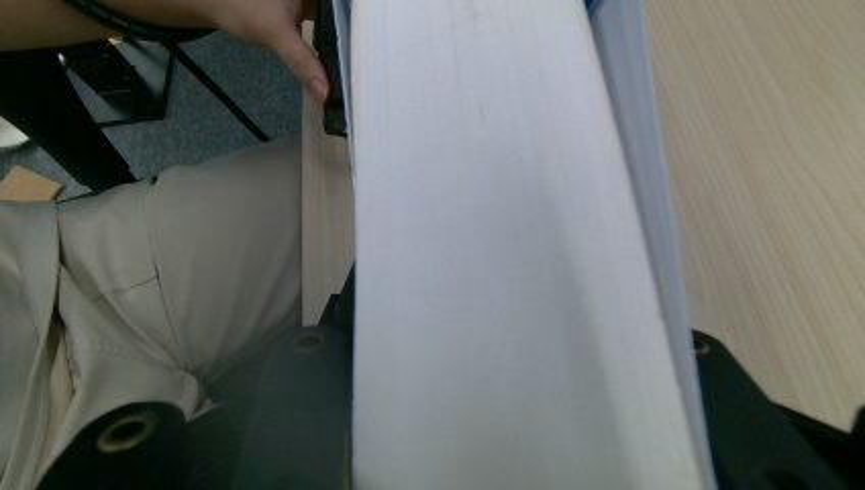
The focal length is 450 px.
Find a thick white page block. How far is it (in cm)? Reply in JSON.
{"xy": [517, 393], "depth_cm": 6.4}
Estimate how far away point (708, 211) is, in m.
0.307
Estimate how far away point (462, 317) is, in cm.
6.8
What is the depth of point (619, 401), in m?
0.063
